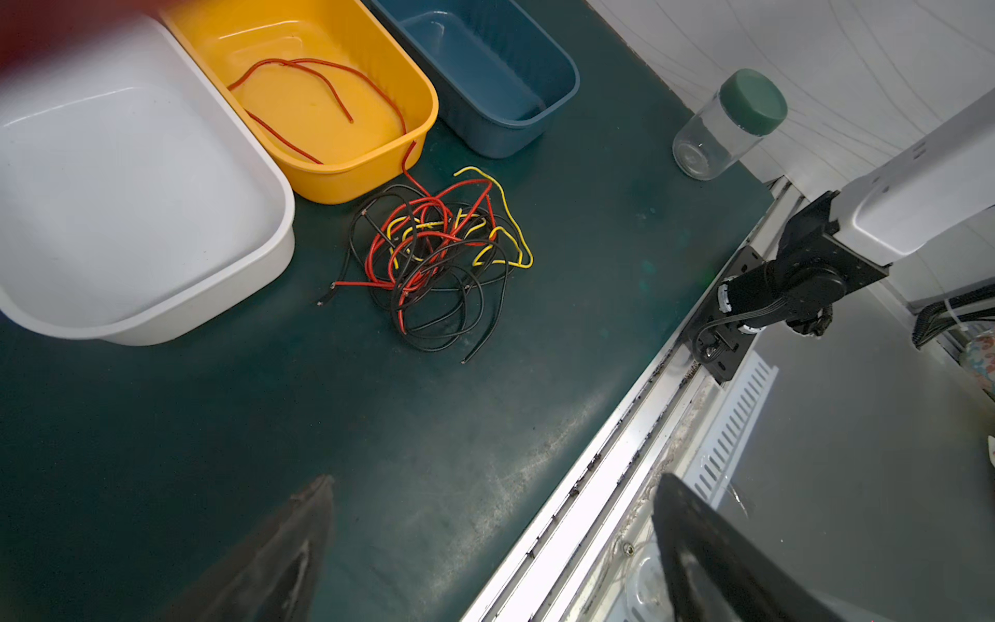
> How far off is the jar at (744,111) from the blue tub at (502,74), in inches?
11.9 in
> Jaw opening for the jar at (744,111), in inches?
3.1 in
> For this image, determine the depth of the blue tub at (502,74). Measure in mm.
466 mm
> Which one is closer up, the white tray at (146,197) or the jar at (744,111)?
the white tray
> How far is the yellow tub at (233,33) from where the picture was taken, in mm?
361 mm
